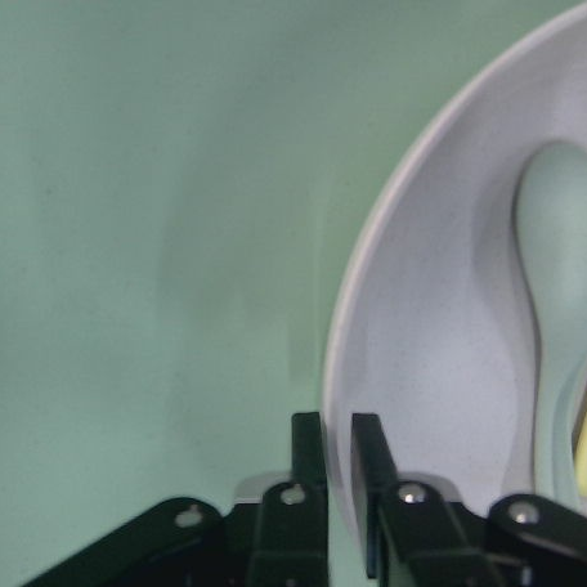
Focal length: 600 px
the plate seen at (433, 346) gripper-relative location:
31 mm to the right; 19 mm up; 36 mm forward
